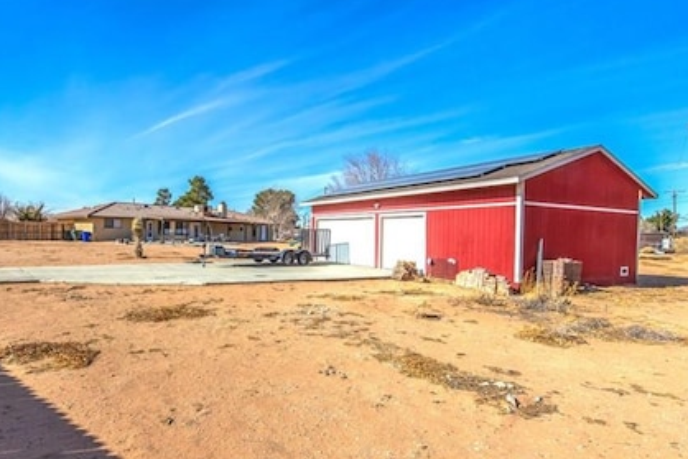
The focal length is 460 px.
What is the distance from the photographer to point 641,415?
4.79m

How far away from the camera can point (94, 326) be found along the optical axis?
23.6ft

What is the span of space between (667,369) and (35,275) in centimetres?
1547

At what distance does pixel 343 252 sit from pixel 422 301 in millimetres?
11139

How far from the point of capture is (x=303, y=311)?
938cm

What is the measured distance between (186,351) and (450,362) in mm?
3533

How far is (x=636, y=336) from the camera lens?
27.8ft

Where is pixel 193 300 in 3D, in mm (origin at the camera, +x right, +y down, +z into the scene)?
(-3501, 1649, 10239)

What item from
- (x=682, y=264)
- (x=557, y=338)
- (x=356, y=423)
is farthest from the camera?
(x=682, y=264)

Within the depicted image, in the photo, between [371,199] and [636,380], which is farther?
[371,199]

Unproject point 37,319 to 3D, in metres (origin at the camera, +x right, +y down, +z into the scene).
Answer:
(-5.36, 1.59, 7.37)

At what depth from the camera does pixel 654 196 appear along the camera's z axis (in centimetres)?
1950

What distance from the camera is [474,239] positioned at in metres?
15.9

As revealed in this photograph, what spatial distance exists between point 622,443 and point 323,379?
2.79 meters

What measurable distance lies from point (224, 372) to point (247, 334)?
1.89 meters

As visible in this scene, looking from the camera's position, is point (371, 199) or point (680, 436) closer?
point (680, 436)

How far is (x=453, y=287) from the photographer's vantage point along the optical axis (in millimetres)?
14866

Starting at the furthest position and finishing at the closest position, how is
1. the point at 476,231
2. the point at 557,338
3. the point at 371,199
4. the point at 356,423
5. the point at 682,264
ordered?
the point at 682,264 > the point at 371,199 > the point at 476,231 > the point at 557,338 > the point at 356,423

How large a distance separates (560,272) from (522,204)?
221 centimetres

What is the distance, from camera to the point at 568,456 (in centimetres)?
378

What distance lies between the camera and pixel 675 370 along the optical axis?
256 inches

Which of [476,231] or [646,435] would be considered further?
[476,231]

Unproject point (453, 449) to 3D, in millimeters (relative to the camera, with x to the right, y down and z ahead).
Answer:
(843, 1759, 3750)
